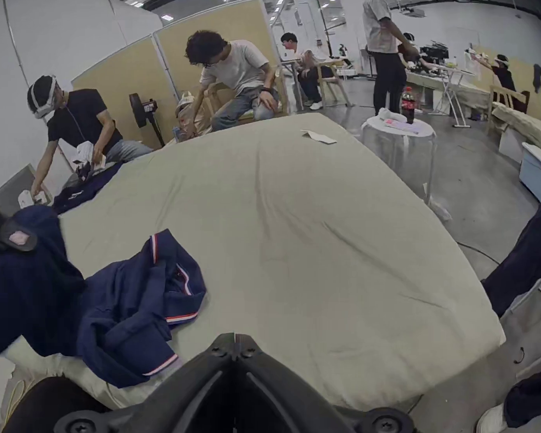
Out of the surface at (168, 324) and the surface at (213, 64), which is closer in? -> The surface at (168, 324).
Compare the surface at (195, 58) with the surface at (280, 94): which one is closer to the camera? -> The surface at (195, 58).
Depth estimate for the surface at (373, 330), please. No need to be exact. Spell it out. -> Twenty-four centimetres.
